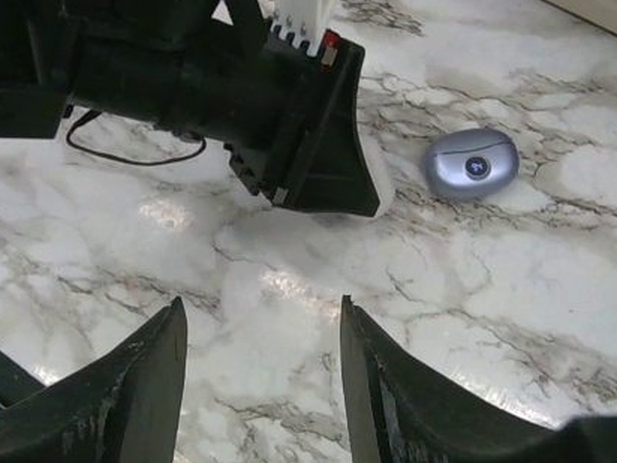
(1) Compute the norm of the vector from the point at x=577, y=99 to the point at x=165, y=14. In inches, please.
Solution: The distance is about 12.6in.
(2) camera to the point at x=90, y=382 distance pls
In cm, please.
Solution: Approximately 9.4cm.
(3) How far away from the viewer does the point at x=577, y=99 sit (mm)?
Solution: It's about 436mm away.
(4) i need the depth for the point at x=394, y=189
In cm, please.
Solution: About 42.6cm.
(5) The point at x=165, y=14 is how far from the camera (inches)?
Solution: 9.7in or so.
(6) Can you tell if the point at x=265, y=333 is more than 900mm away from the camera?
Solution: No.
